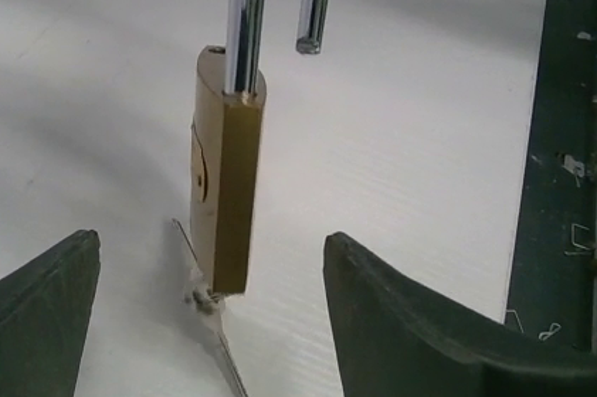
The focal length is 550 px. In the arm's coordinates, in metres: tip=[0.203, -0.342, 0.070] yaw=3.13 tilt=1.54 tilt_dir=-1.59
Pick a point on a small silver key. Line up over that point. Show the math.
Small silver key: pixel (214, 308)
Going straight down, the gripper lands at: (210, 244)
Gap right in the image ≈ 0.006 m
Gap up in the image ≈ 0.008 m, ignoring height (the point only appears below the landing spot because of the viewpoint)
Image right, in the arm's axes = (cos(yaw), sin(yaw)) = (cos(3.13), sin(3.13)) = (-1.000, 0.012)
Image up, in the arm's axes = (-sin(yaw), cos(yaw)) = (-0.012, -1.000)
Move = gap right · image right + gap up · image up = 0.006 · (-1.000, 0.012) + 0.008 · (-0.012, -1.000) = (-0.006, -0.008) m
Target = tip + move = (0.203, -0.342) + (-0.006, -0.008) = (0.197, -0.350) m
Distance to move = √((-0.006)² + (-0.008)²) = 0.010 m
Lined up to begin with (within 0.02 m)? 0.010 < 0.02, so yes
